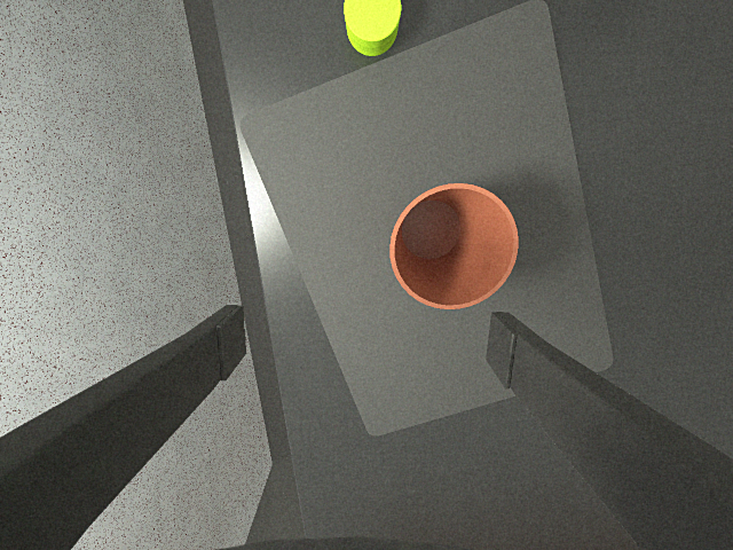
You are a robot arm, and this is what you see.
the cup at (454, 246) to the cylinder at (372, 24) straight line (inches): 7.2
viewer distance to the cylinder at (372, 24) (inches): 9.7
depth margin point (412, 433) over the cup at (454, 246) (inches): 2.5
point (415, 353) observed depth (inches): 13.7
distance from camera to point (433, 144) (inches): 11.6
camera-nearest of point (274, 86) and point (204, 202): point (274, 86)
